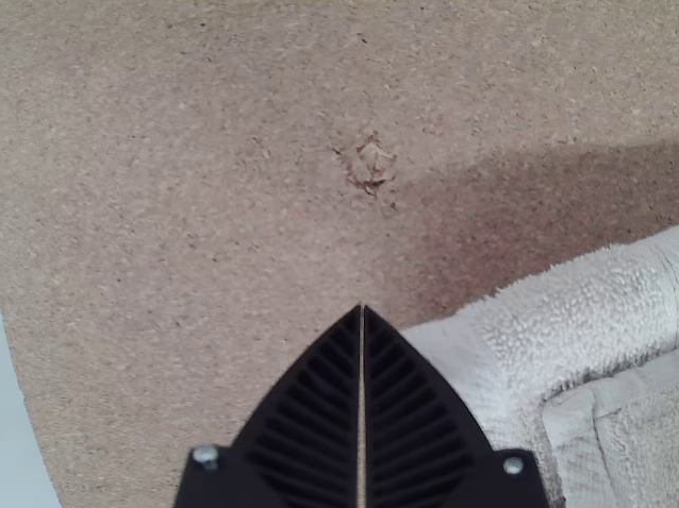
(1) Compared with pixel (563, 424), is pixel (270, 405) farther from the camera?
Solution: no
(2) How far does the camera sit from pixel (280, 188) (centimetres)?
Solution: 14.5cm
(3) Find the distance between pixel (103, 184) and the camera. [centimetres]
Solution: 14.7cm
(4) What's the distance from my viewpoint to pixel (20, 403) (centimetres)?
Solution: 15.9cm
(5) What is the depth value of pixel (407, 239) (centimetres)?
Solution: 14.6cm
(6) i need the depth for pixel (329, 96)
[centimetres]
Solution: 14.1cm
